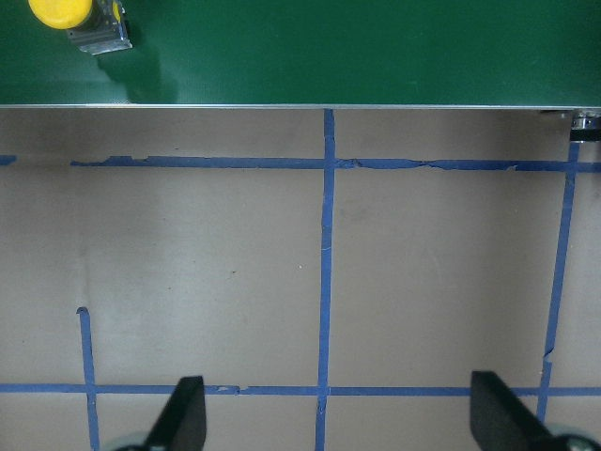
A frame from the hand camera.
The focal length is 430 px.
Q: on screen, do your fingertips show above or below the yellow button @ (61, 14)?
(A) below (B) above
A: (A)
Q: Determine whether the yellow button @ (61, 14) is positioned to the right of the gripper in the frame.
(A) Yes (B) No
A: (B)
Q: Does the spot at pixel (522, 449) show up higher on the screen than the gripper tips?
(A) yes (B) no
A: (B)
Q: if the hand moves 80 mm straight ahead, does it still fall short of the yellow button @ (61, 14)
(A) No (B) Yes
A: (B)
